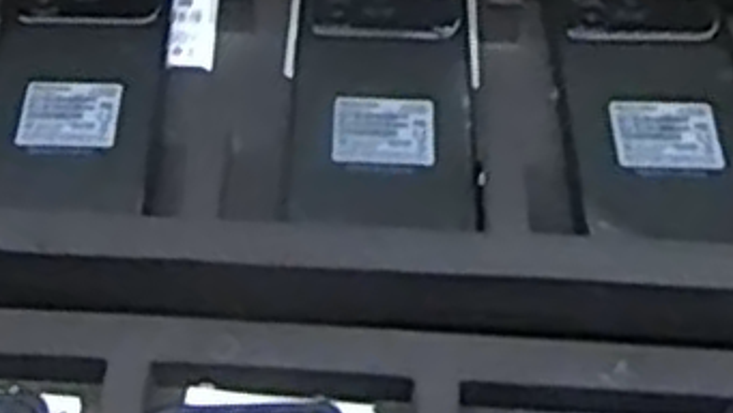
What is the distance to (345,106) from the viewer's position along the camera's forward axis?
0.52 meters

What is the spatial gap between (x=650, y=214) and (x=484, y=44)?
0.11 metres

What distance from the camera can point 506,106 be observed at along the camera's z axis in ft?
1.73

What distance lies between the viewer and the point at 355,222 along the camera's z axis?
478mm

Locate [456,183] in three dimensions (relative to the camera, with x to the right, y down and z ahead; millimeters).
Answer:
(35, -9, 493)

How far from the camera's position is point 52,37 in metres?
0.54

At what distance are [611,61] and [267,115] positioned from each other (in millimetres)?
150

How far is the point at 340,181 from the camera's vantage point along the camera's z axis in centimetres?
49.3

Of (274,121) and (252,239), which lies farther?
(274,121)

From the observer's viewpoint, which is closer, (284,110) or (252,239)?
(252,239)

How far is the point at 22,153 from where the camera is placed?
0.49 metres

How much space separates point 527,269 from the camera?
46.1 centimetres

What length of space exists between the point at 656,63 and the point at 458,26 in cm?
8.5

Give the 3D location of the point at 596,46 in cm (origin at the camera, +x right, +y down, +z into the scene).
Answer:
(9.9, -7.0, 55.2)

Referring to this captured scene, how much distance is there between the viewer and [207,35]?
560mm

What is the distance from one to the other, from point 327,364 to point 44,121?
0.15 meters

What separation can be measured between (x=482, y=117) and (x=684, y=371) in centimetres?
12.6

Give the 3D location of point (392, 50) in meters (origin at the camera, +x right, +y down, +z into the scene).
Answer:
(0.011, -0.068, 0.544)

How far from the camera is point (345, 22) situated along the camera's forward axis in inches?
21.82

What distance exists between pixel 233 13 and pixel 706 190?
0.716 ft

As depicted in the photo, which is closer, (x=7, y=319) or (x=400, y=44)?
(x=7, y=319)
